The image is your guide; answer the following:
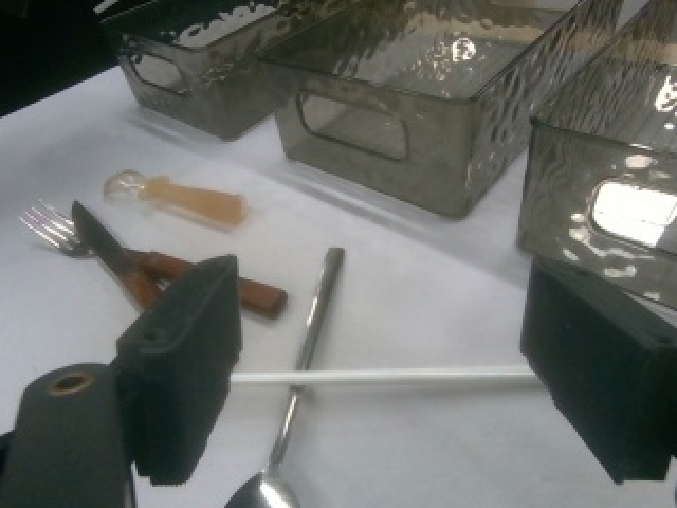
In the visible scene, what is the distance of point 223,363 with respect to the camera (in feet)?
0.285

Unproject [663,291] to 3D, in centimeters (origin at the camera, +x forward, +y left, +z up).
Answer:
(20.4, -14.5, -1.7)

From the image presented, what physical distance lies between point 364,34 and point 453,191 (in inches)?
7.23

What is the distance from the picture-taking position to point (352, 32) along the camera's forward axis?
357mm

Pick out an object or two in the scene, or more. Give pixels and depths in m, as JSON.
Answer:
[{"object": "metal spoon", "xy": [314, 324], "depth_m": 0.229}]

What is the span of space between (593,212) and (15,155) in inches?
18.06

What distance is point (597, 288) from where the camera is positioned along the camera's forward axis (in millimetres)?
83

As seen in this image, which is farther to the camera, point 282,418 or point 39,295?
point 39,295

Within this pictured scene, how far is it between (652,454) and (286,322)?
18.3 centimetres

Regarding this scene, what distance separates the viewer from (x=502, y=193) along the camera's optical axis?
28.5 centimetres

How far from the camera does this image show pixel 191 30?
18.46 inches

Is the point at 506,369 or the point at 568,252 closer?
the point at 506,369

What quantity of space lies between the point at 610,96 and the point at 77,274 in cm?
34.9

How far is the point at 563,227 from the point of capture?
0.219m

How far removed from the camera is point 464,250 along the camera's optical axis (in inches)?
10.06

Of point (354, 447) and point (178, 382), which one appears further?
point (354, 447)

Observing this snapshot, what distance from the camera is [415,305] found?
0.233 m

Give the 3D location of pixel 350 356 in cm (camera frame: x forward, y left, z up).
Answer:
(21.7, -0.6, -4.8)
